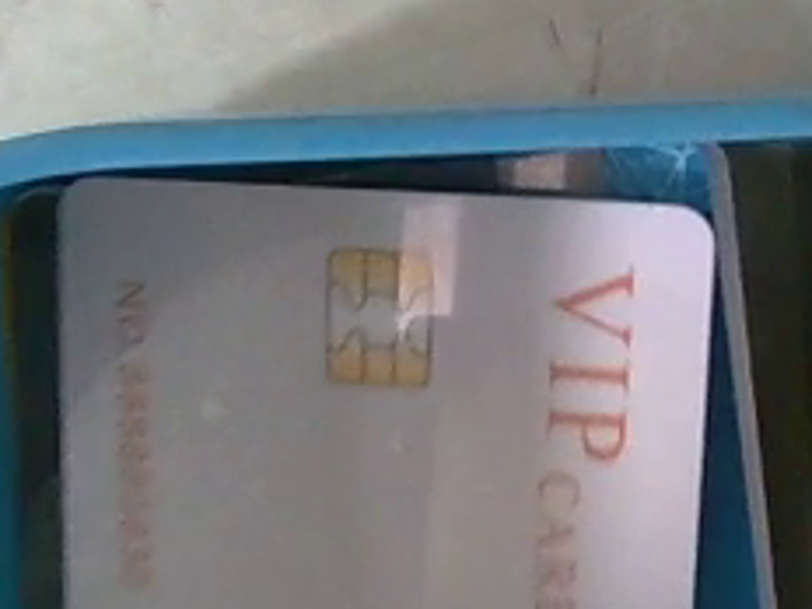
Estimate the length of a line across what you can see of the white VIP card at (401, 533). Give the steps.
Real span: about 5.3 cm
Endpoints: (64, 533), (694, 533)
Span in the image = 694 - 64 = 630 px
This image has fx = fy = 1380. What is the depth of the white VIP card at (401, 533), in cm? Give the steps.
Depth = focal length * real span / span in the image = 1380 * 5.3 / 630 = 11.6 cm
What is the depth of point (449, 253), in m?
0.109
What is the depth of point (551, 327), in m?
0.110
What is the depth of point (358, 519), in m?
0.114
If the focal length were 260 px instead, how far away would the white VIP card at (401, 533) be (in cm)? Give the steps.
Depth = focal length * real span / span in the image = 260 * 5.3 / 630 = 2.2 cm
